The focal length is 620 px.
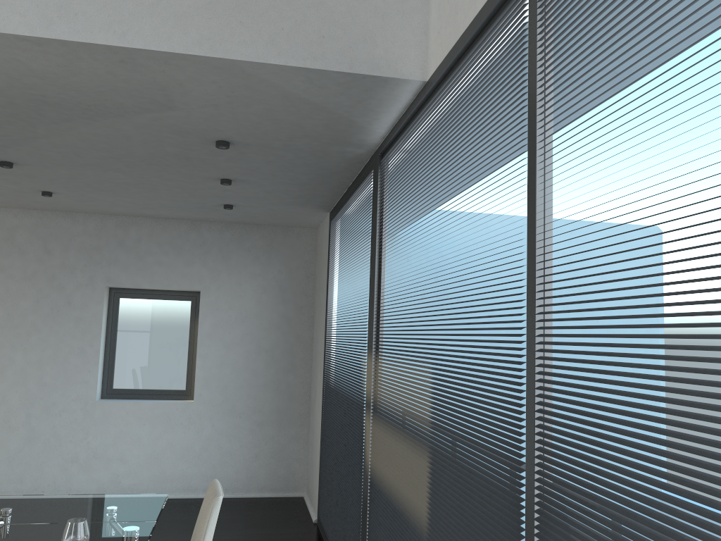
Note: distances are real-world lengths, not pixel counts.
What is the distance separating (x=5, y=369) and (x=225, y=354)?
6.60 ft

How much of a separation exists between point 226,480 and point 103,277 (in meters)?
2.30

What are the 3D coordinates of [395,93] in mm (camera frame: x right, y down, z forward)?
(159, -807, 2846)

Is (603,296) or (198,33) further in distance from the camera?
(198,33)

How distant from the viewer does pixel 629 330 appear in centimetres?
121

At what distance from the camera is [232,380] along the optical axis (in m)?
6.20

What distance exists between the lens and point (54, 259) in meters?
6.00

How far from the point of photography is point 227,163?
162 inches

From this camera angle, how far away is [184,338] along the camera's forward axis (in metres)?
6.36

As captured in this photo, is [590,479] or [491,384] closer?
[590,479]

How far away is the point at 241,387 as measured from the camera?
6.21 m

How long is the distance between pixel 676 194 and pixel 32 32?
2.38 meters

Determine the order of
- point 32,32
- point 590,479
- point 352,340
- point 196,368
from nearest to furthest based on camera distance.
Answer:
point 590,479
point 32,32
point 352,340
point 196,368

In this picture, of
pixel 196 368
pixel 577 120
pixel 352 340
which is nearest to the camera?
pixel 577 120

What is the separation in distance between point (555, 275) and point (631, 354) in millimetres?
346

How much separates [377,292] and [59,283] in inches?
152

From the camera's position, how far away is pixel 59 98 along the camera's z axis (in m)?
3.06

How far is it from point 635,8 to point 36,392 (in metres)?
6.07

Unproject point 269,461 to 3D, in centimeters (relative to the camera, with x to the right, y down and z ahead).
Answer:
(-90, 190, 619)

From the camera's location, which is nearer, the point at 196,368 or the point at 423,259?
the point at 423,259

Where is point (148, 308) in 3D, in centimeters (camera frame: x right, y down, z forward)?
(-214, 39, 632)

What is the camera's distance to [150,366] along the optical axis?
6.27m

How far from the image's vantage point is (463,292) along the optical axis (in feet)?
7.20
